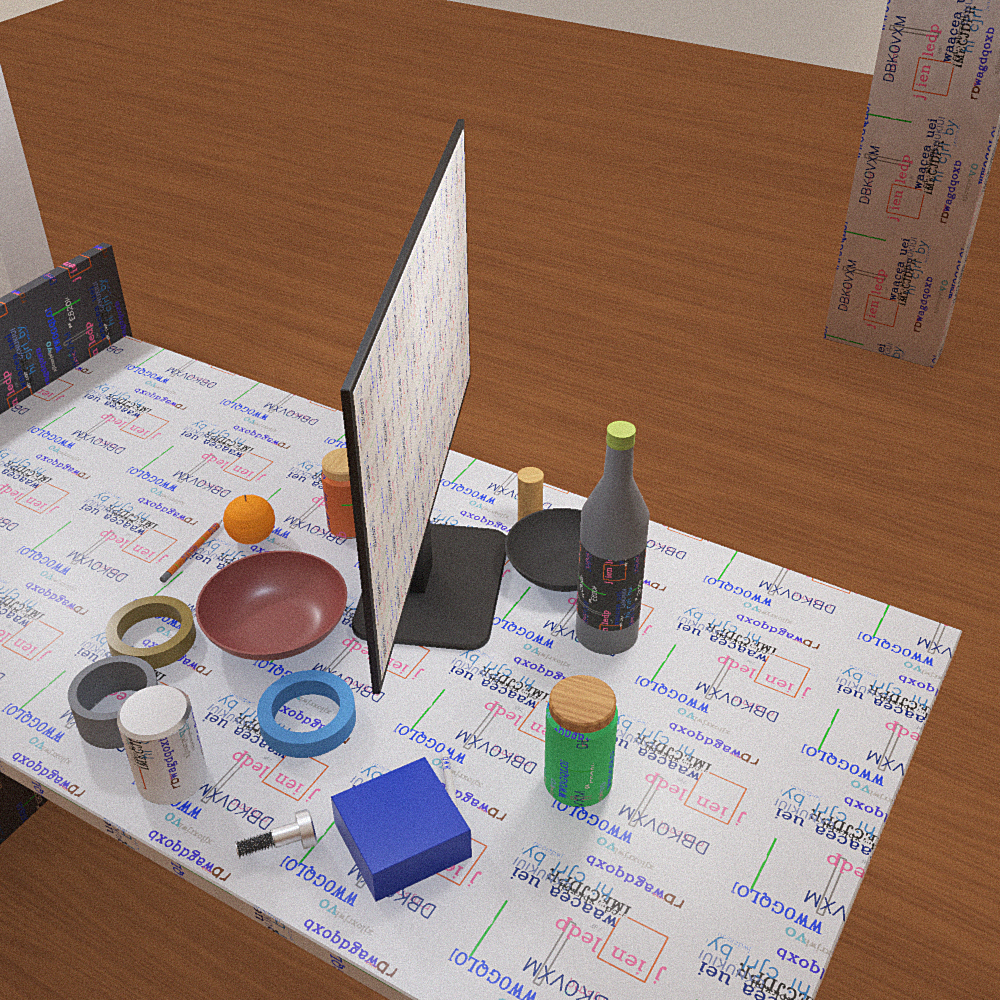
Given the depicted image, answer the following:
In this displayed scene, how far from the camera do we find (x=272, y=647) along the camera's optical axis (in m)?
1.421

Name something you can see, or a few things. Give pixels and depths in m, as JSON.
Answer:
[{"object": "bowl", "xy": [271, 604], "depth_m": 1.478}, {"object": "can", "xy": [162, 744], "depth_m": 1.188}]

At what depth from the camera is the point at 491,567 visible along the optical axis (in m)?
1.521

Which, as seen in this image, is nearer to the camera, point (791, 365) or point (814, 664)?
point (814, 664)

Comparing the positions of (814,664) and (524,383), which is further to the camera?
(524,383)

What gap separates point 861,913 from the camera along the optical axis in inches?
78.96

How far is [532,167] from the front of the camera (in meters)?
4.410

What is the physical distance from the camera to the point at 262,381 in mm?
3291

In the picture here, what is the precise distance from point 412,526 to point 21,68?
485.9 centimetres

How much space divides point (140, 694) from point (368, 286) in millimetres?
2633

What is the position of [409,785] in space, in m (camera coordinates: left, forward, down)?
(0.092, 1.210, 0.290)

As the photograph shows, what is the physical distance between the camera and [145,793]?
1240 millimetres

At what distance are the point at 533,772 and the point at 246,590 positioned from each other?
444 millimetres

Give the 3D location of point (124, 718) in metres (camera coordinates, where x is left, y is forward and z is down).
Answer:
(0.378, 1.198, 0.220)

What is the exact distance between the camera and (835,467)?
2.972 meters

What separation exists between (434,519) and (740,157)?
3.299 metres

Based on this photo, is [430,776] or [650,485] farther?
[650,485]

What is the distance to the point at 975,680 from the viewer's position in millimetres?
2414
